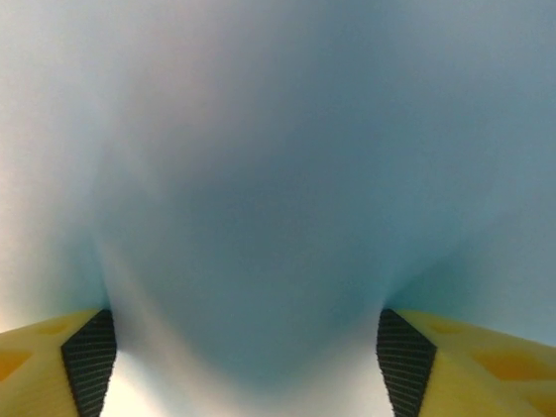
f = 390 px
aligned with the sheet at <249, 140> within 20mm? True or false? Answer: False
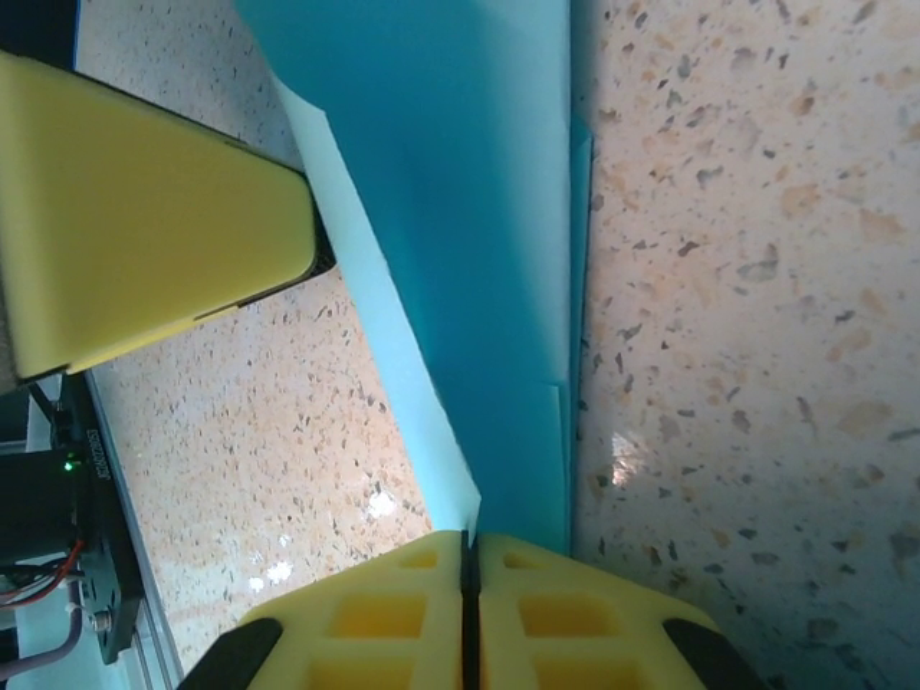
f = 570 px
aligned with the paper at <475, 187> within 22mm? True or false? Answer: False
